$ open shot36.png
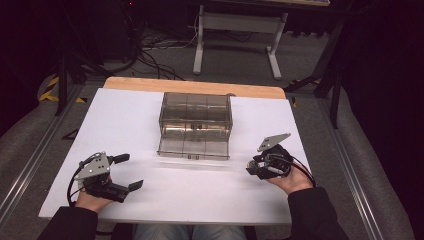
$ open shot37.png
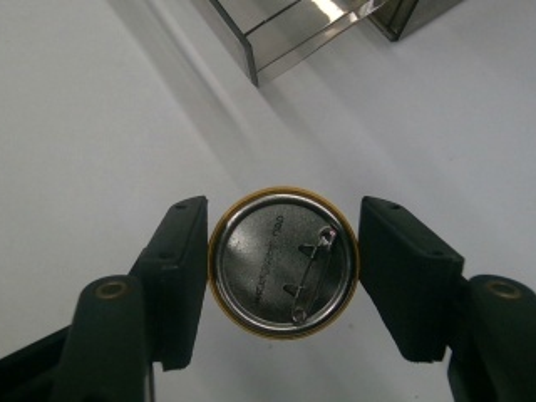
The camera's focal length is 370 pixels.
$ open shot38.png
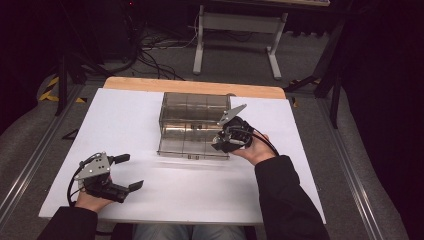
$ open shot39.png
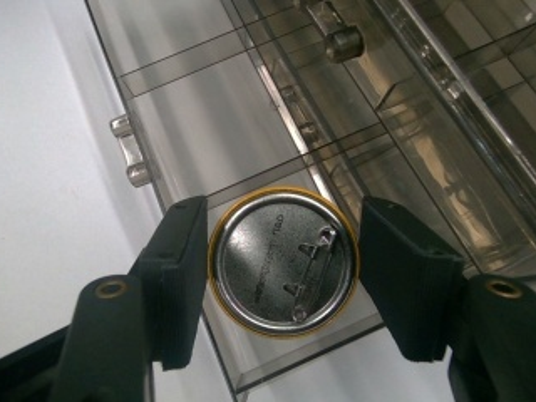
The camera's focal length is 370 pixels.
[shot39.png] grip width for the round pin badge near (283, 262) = 3 centimeters
